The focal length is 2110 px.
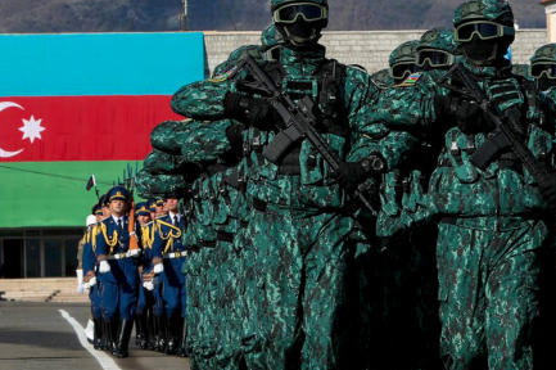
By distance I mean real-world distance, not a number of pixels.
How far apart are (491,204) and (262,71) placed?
130 cm

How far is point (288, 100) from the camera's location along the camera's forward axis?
33.8 ft

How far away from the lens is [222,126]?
11.6 m

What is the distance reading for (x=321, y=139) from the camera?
33.5 feet

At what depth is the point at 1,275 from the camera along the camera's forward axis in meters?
75.3

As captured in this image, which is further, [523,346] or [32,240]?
[32,240]

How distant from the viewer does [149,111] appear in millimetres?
72085

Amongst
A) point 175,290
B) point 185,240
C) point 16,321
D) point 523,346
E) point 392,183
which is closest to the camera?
point 523,346

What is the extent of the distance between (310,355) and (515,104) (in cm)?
160

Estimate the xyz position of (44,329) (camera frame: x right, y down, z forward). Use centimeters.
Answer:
(-375, 232, 3409)

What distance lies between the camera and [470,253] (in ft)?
33.7

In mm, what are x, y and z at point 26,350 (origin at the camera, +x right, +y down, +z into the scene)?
(-3124, 2050, 26371)

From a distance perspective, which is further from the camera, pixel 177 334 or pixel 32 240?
pixel 32 240

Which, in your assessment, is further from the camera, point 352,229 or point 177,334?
point 177,334

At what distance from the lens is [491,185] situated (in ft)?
33.5

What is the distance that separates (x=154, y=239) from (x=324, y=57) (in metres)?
14.0

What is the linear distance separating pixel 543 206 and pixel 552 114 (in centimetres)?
61

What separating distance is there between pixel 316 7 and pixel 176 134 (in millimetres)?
2470

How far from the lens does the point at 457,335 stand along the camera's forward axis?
10337mm

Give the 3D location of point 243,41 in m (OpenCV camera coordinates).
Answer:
(-1.24, -5.13, 75.64)

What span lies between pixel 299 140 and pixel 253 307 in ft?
3.11

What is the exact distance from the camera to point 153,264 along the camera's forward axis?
2480 cm

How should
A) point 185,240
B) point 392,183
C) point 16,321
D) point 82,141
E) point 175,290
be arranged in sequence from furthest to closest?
point 82,141 → point 16,321 → point 175,290 → point 185,240 → point 392,183
